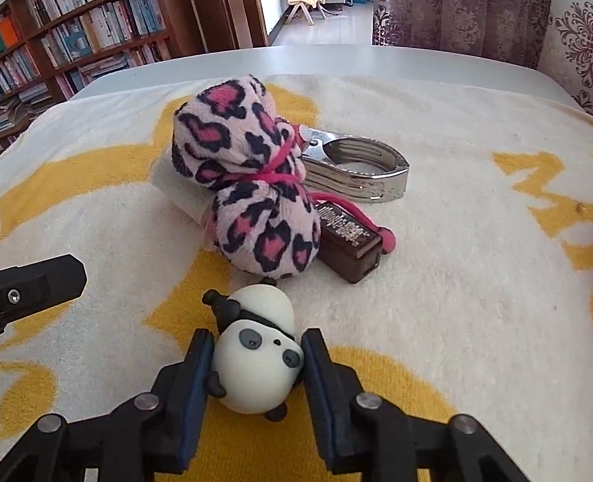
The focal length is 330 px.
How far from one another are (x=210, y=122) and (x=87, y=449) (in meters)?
0.117

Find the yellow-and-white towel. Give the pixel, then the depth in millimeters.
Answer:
(451, 296), 137 millimeters

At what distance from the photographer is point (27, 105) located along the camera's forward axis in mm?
1307

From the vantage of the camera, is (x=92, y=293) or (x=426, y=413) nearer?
(x=426, y=413)

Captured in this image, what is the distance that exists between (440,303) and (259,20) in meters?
2.599

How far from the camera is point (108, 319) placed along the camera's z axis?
14.3cm

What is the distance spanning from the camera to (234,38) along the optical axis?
1.261m

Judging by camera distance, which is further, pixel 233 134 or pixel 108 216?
pixel 108 216

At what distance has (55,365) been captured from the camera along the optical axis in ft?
0.408

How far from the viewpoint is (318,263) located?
0.156 metres

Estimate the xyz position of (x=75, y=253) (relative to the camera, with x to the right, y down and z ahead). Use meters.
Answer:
(-0.139, 0.007, 0.175)

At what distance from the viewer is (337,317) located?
0.448ft

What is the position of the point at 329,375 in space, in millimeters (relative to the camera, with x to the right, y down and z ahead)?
(10, 39, 90)

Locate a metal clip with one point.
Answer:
(362, 169)

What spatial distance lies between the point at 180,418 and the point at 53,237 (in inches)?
7.59

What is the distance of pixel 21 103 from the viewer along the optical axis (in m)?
1.296

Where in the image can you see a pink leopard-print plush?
[246, 183]

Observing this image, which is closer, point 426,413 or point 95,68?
point 426,413

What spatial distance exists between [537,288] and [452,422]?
106 millimetres

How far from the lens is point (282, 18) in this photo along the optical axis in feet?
9.089

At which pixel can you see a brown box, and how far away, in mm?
(348, 239), 139 mm
